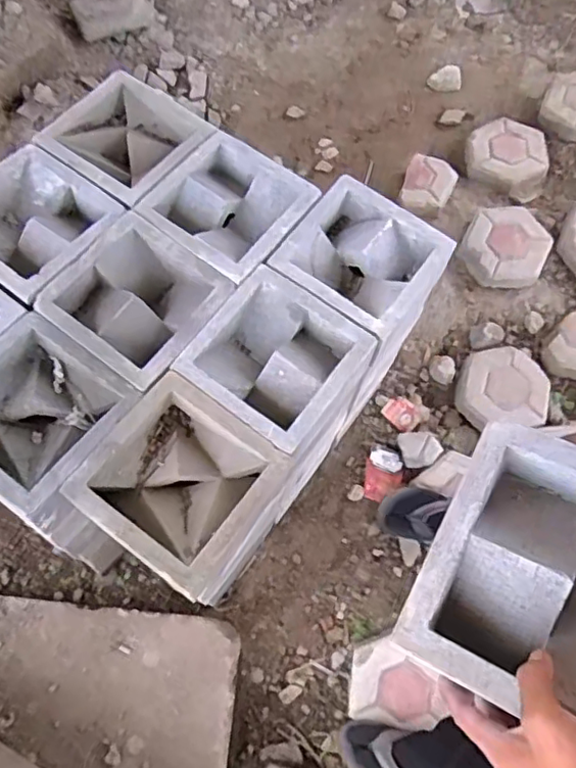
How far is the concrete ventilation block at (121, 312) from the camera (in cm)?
86.4
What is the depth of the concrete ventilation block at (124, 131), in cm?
96.8
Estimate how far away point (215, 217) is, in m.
0.887
